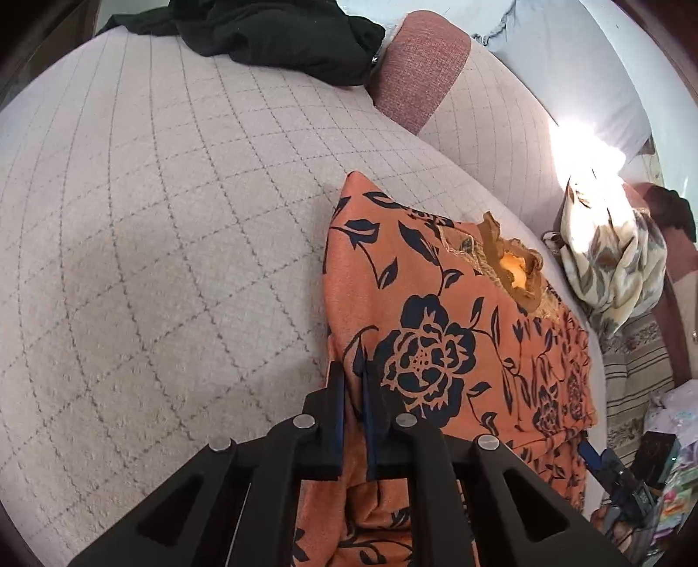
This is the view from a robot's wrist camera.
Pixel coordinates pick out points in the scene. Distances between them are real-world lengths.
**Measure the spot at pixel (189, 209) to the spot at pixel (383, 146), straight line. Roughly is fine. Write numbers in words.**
Nine inches

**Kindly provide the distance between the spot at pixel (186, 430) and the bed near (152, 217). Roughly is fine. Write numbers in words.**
Four inches

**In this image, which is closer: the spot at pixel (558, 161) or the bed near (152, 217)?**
The bed near (152, 217)

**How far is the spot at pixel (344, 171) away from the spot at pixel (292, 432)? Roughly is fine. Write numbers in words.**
Seven inches

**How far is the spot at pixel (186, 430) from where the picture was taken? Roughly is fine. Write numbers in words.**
Three inches

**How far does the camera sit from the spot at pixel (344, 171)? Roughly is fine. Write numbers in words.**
Eight inches

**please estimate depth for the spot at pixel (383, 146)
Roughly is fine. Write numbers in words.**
Ten inches

